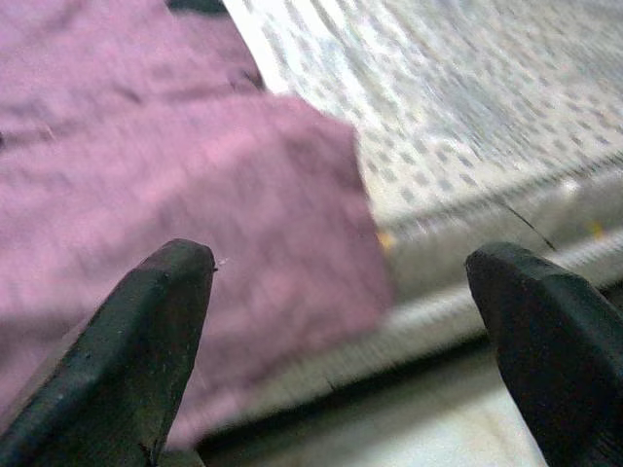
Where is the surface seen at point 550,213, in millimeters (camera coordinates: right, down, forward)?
(159, -12, 263)

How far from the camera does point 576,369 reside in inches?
2.49

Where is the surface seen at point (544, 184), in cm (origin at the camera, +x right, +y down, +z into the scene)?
(15.5, -3.1, 26.2)

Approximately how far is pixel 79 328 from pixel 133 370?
12 millimetres

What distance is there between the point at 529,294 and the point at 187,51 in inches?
11.25

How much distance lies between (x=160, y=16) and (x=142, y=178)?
0.190 m

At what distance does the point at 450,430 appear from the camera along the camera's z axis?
556 millimetres

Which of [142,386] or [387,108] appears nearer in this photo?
[142,386]

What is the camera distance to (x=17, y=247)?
177mm

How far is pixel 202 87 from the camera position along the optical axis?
0.252 m

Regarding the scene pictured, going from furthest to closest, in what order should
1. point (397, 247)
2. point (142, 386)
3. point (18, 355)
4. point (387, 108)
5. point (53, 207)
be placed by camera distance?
point (387, 108)
point (397, 247)
point (53, 207)
point (18, 355)
point (142, 386)

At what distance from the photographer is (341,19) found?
37.5 cm

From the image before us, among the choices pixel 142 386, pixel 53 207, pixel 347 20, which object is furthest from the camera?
pixel 347 20

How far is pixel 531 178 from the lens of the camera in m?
0.264

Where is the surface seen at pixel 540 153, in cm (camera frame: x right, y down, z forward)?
(16.2, -5.5, 27.9)

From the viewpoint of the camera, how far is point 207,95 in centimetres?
25.2

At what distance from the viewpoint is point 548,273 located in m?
0.074

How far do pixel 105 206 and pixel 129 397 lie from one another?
152mm

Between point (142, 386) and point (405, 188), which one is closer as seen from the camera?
point (142, 386)

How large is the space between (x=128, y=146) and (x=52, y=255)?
0.075m

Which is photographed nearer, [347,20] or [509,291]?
[509,291]

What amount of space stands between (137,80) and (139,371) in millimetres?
244

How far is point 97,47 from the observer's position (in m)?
0.286
